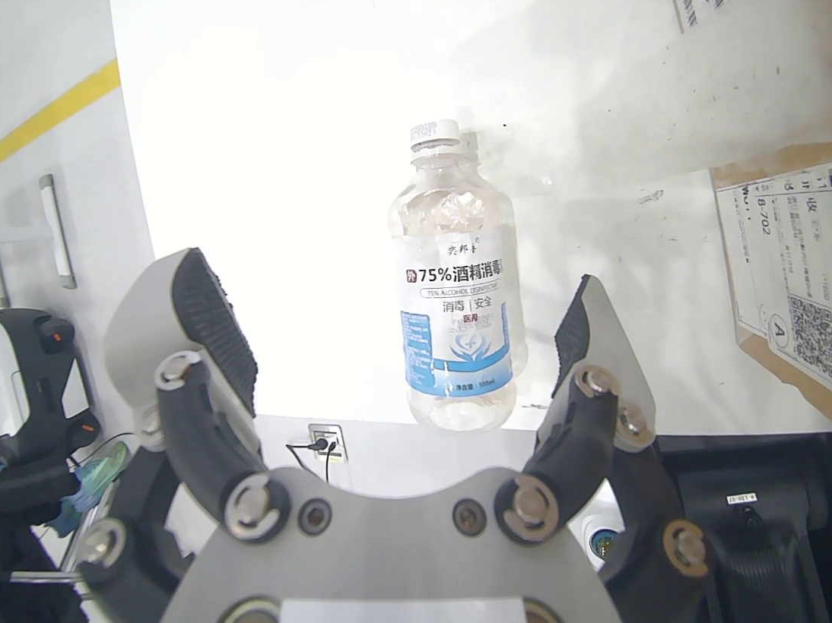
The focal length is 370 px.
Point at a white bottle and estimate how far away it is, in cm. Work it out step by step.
Pixel: (452, 225)
Edges: (441, 119), (473, 431)
Apparent size = √((473 - 441)² + (431 - 119)²) = 314 px
Physical size ≈ 17.4 cm
Distance = focal length · physical size / apparent size = 370 · 17.4 / 314 = 20.5 cm
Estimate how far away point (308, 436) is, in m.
0.34
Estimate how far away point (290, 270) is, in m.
0.30
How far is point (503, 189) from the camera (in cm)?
23.3
